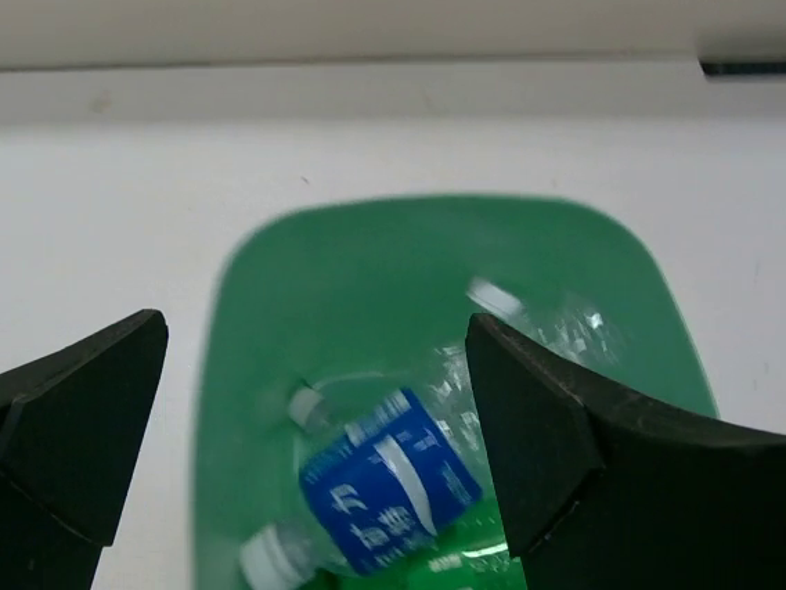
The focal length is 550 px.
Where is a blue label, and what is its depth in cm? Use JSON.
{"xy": [388, 485], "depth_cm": 23.8}
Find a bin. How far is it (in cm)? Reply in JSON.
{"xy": [341, 291], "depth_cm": 32.2}
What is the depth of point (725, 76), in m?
0.629
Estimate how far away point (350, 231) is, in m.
0.270
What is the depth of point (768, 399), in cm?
46.6
